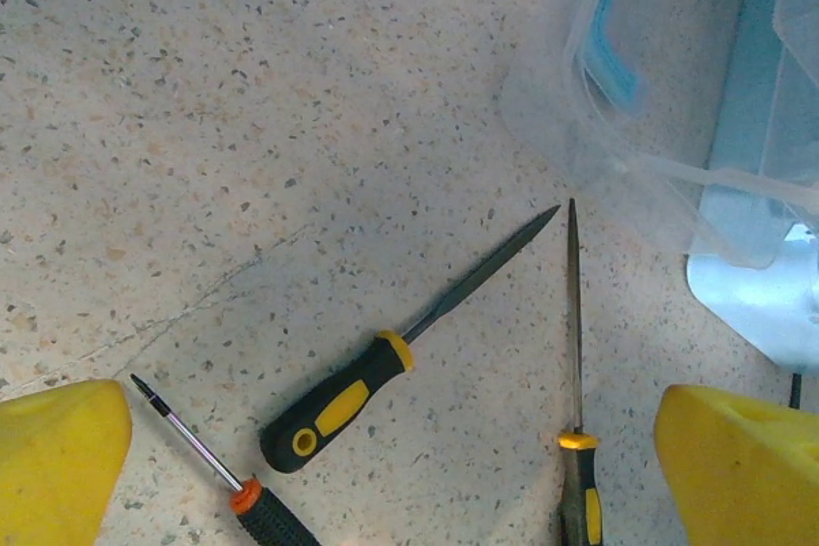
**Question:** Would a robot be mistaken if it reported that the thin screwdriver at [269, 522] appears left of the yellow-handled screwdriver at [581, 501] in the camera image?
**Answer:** No

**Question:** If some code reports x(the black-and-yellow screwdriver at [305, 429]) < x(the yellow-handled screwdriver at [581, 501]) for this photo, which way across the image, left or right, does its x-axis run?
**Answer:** Right

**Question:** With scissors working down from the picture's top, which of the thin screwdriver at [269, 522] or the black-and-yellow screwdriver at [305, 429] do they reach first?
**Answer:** The black-and-yellow screwdriver

